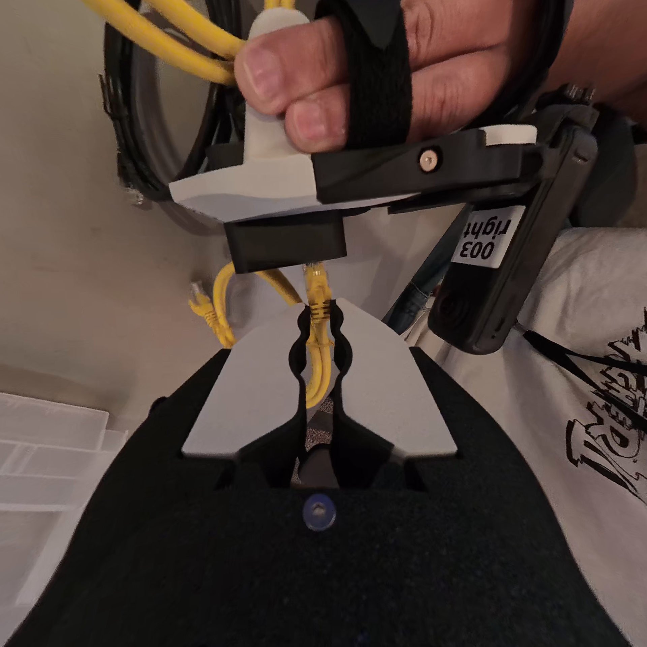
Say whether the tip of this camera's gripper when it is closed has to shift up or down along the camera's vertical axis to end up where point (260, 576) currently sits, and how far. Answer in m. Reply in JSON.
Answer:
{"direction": "down", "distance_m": 0.049}

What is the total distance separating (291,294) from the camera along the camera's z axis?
156 mm

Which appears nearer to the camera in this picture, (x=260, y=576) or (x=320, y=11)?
(x=260, y=576)

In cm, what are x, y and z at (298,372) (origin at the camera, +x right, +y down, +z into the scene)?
(-0.9, 1.9, 10.3)

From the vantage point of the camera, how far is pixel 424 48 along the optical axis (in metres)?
0.09

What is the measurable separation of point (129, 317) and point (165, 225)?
83 millimetres

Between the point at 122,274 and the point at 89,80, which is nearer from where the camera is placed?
the point at 89,80

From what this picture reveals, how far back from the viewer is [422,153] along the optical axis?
8.6 cm

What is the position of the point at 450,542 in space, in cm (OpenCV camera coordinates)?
(2.1, 3.7, 4.5)

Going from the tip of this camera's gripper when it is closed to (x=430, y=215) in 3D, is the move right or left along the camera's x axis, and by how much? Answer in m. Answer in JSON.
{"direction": "right", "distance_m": 0.116}

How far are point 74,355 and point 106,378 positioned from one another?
3.1cm

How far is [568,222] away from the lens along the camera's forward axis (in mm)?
382

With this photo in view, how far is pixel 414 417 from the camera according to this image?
0.07m

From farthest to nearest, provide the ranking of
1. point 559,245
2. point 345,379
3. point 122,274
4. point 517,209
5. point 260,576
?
point 559,245 → point 122,274 → point 517,209 → point 345,379 → point 260,576

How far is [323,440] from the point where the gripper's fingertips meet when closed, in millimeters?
1458

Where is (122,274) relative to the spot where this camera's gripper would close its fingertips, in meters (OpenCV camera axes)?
(-0.157, -0.029, 0.070)

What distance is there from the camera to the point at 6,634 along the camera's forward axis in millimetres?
238

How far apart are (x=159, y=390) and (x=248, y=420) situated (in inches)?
9.65

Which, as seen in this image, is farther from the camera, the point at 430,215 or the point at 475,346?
the point at 430,215

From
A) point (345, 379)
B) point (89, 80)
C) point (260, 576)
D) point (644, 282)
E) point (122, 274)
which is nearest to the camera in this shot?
point (260, 576)

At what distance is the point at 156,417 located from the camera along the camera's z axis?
0.07 m

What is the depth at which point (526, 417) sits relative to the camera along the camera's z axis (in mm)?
308

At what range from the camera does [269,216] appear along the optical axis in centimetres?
11.1

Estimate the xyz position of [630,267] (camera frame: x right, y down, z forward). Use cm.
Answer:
(32.5, -6.0, 28.7)

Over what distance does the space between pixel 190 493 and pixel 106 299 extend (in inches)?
8.83

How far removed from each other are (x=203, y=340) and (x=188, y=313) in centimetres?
3.0

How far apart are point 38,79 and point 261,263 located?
0.598 feet
